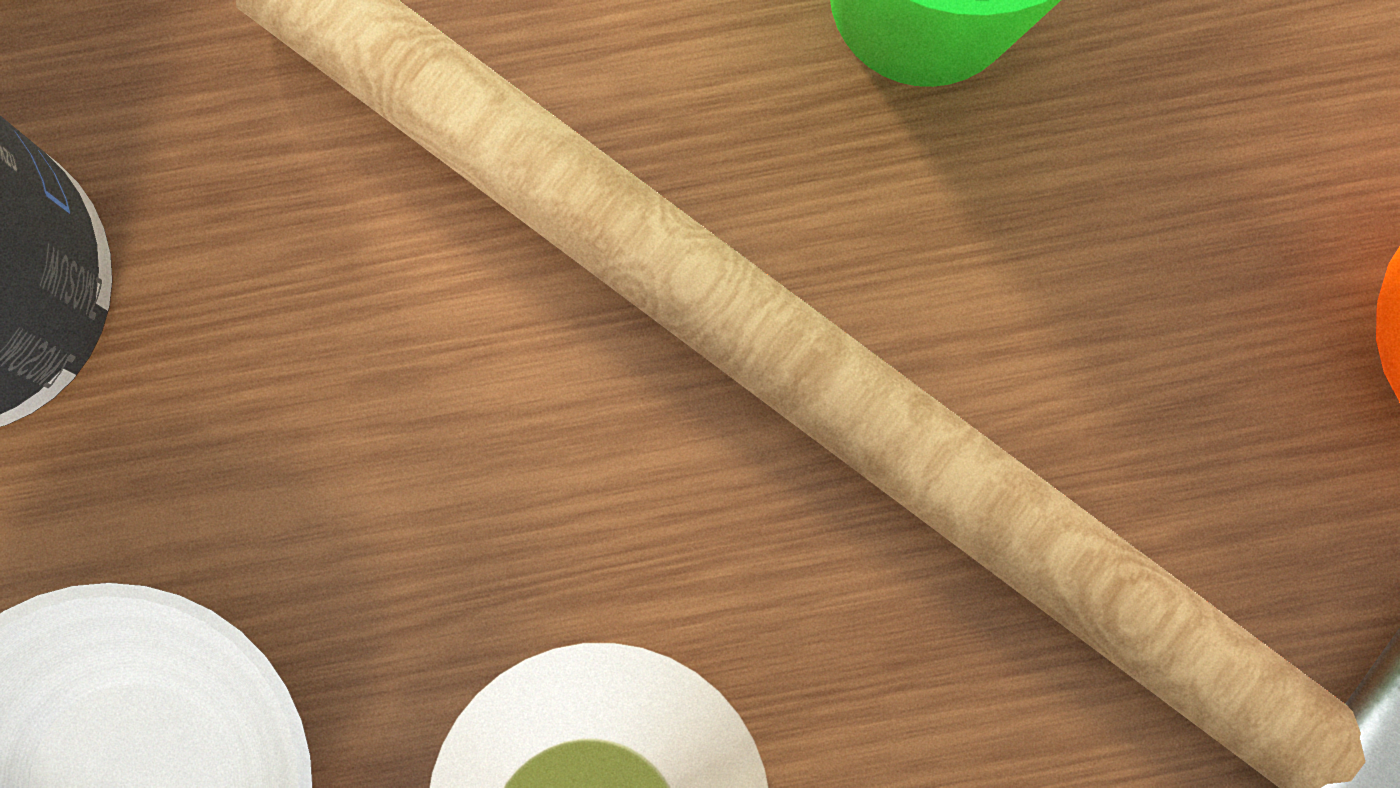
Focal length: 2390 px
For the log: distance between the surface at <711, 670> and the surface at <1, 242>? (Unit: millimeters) 194 mm
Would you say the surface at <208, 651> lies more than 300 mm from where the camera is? yes
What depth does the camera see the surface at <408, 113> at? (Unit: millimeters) 563 mm
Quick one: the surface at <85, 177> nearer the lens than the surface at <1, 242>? no
